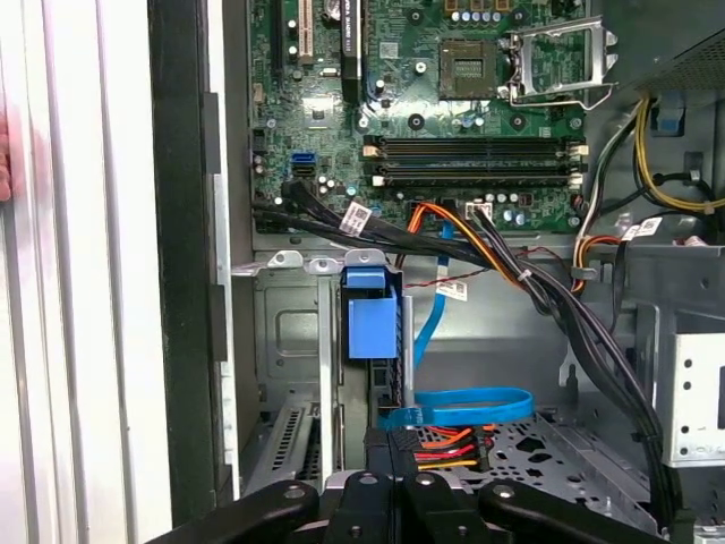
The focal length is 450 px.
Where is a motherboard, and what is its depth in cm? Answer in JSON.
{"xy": [381, 107], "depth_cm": 32.8}
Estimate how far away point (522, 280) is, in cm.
28.1
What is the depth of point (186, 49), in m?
0.171
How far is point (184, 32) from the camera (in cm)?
17.0
